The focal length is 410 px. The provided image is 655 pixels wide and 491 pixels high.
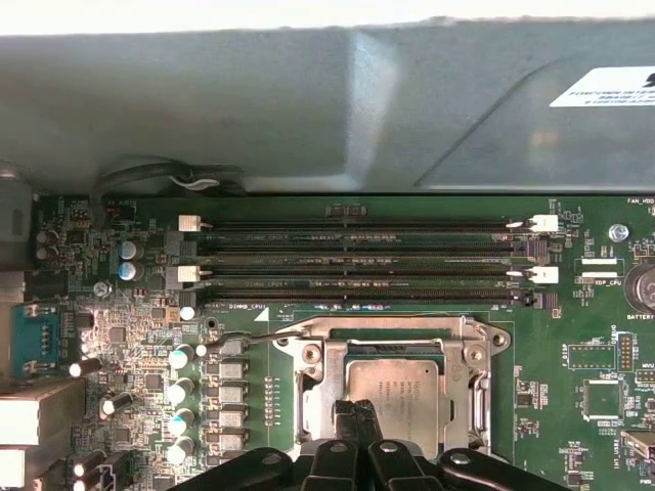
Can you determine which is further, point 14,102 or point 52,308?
point 52,308

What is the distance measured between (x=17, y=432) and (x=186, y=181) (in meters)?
0.12

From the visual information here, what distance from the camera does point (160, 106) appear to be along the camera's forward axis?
91 mm

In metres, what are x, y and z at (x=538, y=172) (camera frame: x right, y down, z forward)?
(0.073, -0.027, 0.140)

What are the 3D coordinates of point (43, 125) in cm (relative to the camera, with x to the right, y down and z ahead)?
(-7.1, -3.1, 10.0)

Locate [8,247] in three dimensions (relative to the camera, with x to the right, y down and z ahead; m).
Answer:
(-0.134, -0.001, 0.168)

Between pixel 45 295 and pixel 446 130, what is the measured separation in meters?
0.17

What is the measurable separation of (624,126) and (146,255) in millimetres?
177

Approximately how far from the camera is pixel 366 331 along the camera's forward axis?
0.575ft

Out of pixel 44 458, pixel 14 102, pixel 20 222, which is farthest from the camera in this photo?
pixel 44 458

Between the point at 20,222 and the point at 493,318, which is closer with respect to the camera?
the point at 20,222

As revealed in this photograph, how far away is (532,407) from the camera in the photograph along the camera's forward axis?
6.88 inches

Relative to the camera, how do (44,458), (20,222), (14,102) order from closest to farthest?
(14,102)
(20,222)
(44,458)

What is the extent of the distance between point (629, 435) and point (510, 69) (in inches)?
7.18

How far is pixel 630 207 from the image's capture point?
0.575 feet

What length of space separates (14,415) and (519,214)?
0.22 m

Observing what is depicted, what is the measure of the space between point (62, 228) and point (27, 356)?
5.8 centimetres

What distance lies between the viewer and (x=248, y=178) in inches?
6.60

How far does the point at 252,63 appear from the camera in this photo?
2.79 inches

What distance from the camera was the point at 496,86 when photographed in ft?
0.23

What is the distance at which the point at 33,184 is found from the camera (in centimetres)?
15.5

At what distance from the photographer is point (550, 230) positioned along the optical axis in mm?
158
